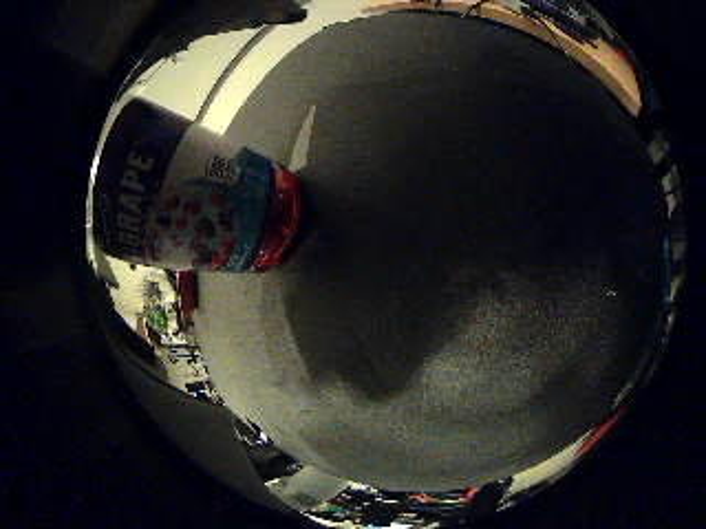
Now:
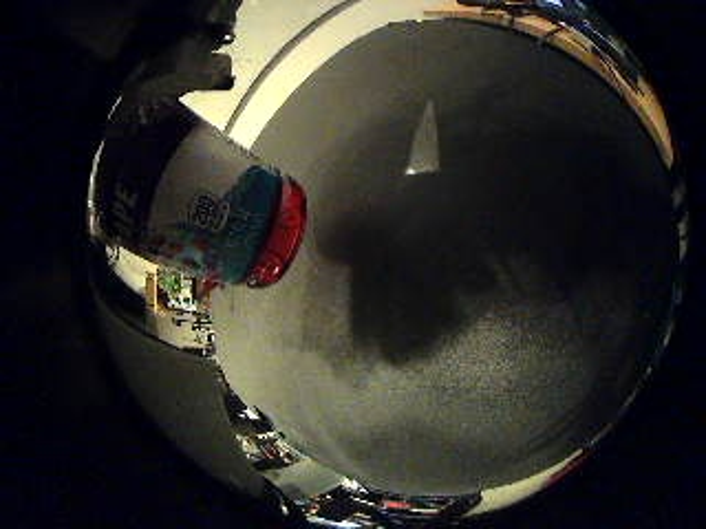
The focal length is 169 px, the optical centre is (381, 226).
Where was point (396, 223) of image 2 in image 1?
moved
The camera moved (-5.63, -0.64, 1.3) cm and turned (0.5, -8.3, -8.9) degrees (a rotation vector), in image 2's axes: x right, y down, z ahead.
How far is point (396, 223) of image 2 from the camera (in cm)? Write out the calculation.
Same point in image 1: it moved, so can't triangulate
Depth ~ 9.0 cm
